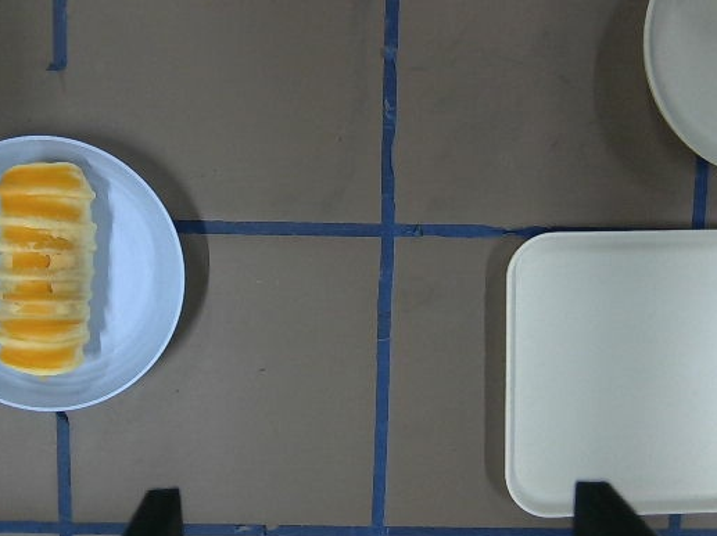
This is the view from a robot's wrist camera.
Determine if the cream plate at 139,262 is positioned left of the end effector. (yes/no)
yes
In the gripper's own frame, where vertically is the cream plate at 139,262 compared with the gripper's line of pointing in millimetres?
24 up
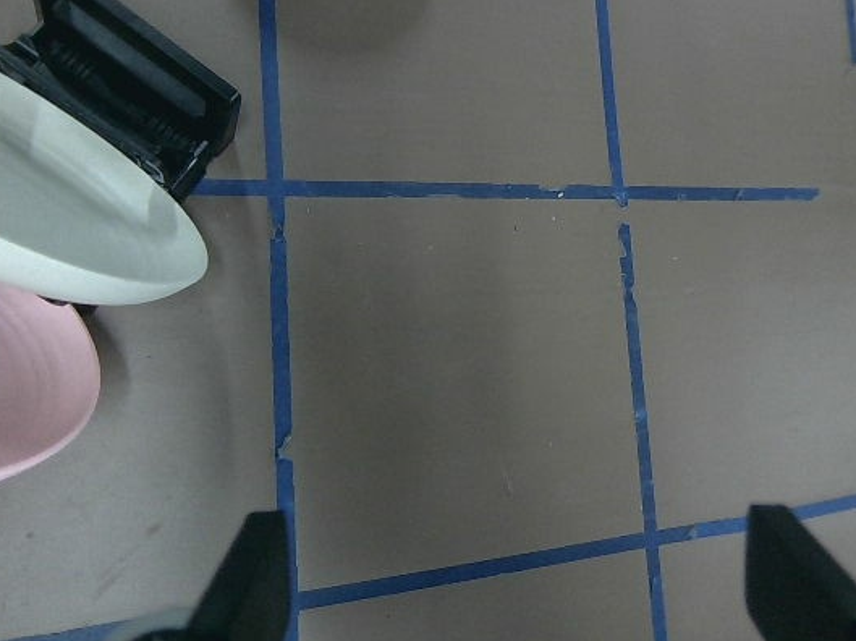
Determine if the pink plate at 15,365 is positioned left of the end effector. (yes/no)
yes
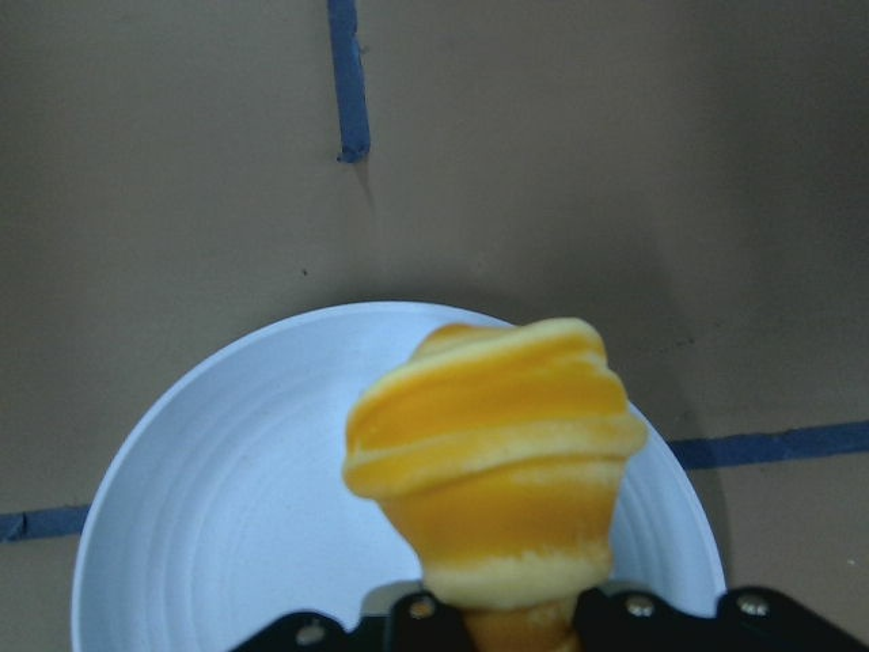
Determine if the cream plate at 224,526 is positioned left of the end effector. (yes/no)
yes
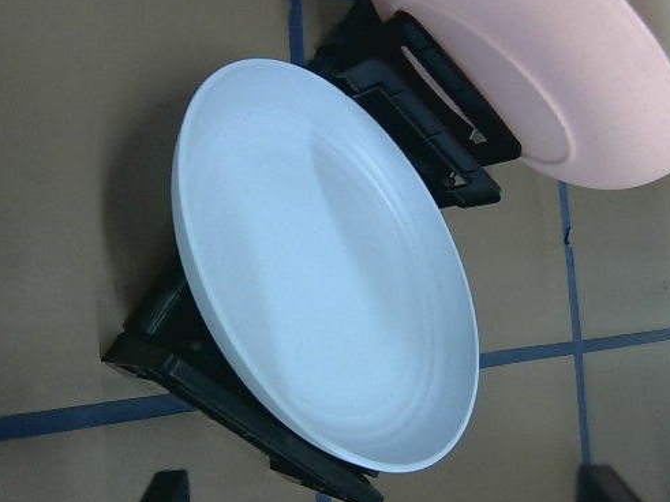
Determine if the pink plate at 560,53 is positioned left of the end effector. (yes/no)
no
